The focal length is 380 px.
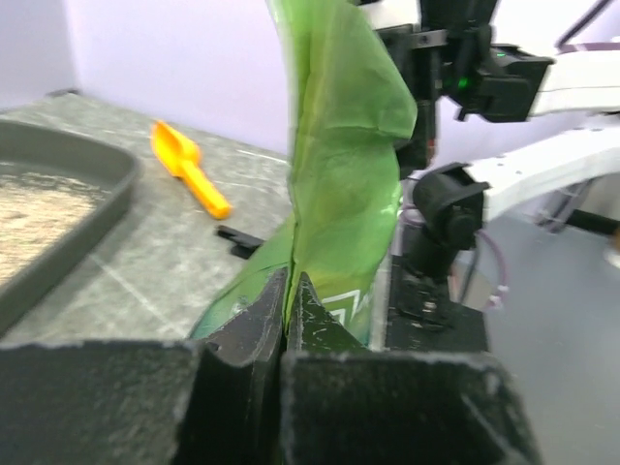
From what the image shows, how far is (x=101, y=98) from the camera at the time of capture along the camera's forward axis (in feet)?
2.69

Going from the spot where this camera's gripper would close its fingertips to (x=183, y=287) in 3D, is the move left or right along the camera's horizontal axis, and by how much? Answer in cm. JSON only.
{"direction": "left", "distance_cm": 13.4}

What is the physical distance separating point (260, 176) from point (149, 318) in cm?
34.1

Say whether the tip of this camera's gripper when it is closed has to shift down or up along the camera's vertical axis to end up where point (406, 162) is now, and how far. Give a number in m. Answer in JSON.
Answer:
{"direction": "up", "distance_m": 0.072}

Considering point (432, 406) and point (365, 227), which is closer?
point (432, 406)

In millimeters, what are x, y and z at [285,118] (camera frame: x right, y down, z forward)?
(-46, -230, 748)

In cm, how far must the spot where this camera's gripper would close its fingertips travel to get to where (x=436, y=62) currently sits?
20.5

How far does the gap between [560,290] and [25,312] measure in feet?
2.22

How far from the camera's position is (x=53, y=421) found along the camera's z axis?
0.03 m

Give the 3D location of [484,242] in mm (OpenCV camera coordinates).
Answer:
(294, 13, 629)

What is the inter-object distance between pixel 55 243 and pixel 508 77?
0.44m

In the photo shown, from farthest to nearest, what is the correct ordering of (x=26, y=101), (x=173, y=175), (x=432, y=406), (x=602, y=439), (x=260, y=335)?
(x=26, y=101) → (x=173, y=175) → (x=602, y=439) → (x=260, y=335) → (x=432, y=406)

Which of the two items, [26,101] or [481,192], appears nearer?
[481,192]

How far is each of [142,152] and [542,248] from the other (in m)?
0.71

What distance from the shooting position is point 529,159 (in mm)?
437

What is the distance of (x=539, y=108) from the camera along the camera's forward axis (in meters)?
0.36

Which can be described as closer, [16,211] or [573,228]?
[16,211]

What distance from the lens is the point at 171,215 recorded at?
20.54 inches

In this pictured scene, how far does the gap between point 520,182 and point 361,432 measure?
1.525 ft

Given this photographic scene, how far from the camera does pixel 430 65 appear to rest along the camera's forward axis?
26.2 cm

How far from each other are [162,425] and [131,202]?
0.53m

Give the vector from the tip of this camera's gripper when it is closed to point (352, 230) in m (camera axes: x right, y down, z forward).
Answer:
(0.025, -0.020, 0.017)

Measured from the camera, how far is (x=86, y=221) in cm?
39.1

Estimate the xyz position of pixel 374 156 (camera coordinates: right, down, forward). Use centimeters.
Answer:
(2.8, -3.4, 16.4)

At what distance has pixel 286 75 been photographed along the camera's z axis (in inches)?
27.59

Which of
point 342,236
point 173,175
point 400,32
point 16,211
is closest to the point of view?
point 342,236

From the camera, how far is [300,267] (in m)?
0.14
